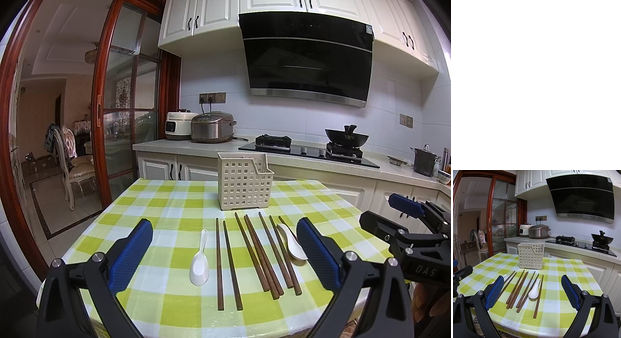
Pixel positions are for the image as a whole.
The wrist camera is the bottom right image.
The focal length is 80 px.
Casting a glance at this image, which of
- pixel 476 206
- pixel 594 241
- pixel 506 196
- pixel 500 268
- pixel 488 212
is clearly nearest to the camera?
pixel 500 268

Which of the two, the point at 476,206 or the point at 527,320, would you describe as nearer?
the point at 527,320

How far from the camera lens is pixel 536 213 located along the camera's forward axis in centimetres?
146.7

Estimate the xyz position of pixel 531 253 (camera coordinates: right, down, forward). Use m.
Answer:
(-0.030, -0.003, 0.448)

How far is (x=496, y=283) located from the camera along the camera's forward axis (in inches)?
3.50

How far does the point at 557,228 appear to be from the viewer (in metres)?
1.295

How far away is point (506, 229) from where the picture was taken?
1.449m

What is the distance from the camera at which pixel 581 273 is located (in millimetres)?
432

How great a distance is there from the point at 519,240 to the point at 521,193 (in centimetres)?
90.9

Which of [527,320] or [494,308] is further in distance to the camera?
[494,308]

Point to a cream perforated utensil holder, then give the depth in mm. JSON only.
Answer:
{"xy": [531, 257], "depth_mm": 456}

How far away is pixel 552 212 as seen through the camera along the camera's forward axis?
126.9 cm

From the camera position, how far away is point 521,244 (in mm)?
508

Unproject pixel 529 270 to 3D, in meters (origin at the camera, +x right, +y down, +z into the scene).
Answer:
(-0.045, 0.098, 0.473)

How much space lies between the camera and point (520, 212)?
5.086 feet

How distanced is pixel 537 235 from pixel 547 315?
3.437 ft

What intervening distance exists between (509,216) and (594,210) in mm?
1505

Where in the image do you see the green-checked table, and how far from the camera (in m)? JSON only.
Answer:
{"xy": [564, 270], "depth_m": 0.471}

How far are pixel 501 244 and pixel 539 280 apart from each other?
1318 millimetres
